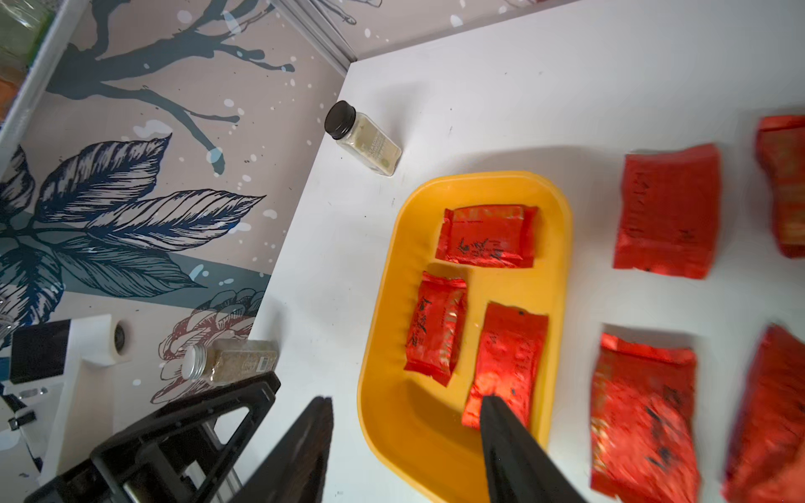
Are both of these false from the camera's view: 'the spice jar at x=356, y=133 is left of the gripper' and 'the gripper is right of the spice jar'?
no
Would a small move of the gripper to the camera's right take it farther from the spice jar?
yes
